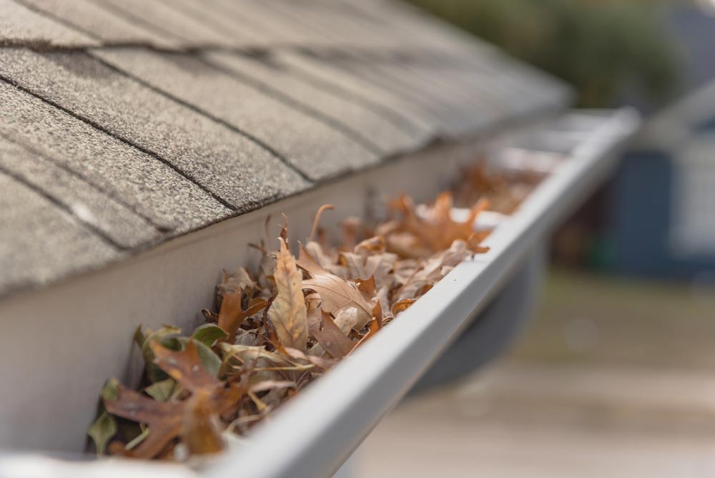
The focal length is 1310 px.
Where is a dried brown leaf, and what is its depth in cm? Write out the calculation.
Location: (288, 303)
Edge pixels: (282, 240), (294, 348)
Size in pixels = √((294 - 282)² + (348 - 240)²) = 109 px
Physical size ≈ 6.7 cm
Distance from the camera = focal length · physical size / size in pixels = 1310 · 6.7 / 109 = 80.5 cm
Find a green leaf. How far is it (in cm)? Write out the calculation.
Location: (149, 355)
Edge pixels: (149, 381), (163, 325)
Size in pixels = √((163 - 149)² + (381 - 325)²) = 58 px
Physical size ≈ 3.4 cm
Distance from the camera = focal length · physical size / size in pixels = 1310 · 3.4 / 58 = 76.8 cm
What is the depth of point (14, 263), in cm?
64.6
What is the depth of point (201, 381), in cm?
75.0
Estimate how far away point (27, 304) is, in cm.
67.6
